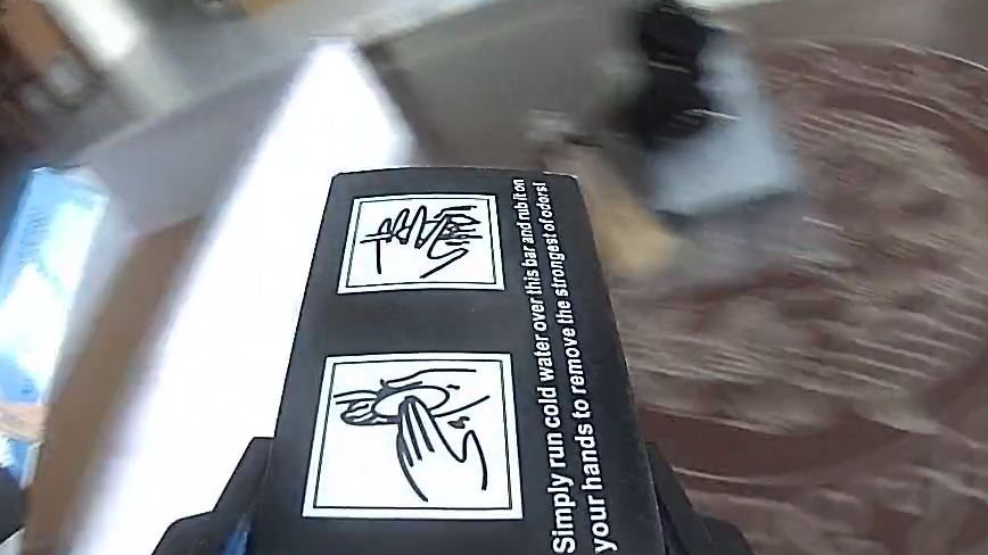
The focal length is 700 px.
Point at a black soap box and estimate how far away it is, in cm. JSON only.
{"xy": [459, 513], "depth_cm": 9.4}
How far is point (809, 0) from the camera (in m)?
0.412
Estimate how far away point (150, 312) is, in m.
0.553
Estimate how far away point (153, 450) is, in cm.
28.5
